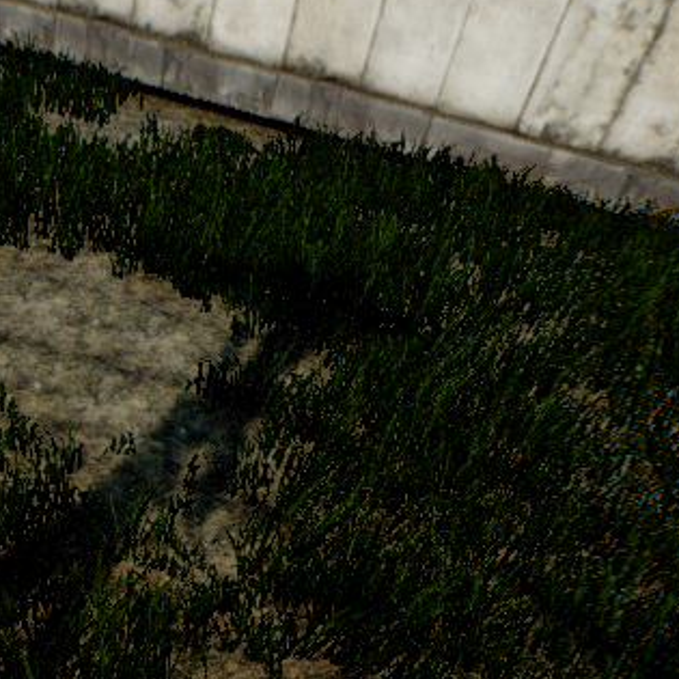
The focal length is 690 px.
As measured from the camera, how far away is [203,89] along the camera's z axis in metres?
11.6

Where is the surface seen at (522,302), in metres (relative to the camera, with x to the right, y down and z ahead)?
(1.71, -0.28, 7.28)

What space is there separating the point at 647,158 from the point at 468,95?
2.78 m

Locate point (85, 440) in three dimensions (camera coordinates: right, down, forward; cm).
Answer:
(-154, 61, 392)

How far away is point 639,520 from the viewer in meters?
4.10

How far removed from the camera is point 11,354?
447cm

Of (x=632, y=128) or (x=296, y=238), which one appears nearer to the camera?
(x=296, y=238)

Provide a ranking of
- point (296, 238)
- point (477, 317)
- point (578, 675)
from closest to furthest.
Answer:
point (578, 675) → point (477, 317) → point (296, 238)

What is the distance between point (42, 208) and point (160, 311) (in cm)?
183

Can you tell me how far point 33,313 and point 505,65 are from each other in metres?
8.53

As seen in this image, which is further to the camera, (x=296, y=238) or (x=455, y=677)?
(x=296, y=238)

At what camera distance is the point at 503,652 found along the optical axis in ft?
10.4

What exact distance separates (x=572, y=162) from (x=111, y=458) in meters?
9.70

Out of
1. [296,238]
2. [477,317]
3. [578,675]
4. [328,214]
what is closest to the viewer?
[578,675]

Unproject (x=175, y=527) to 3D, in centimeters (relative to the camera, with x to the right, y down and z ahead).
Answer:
(-89, 102, 353)

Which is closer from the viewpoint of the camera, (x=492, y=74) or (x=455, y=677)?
(x=455, y=677)

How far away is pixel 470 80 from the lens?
37.3 ft

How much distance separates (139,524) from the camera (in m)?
3.31

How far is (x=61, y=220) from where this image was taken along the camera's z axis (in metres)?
6.00

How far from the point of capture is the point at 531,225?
1045cm

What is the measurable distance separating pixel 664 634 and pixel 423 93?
30.8 ft

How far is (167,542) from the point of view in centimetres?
339

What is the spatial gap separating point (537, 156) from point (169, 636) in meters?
10.5
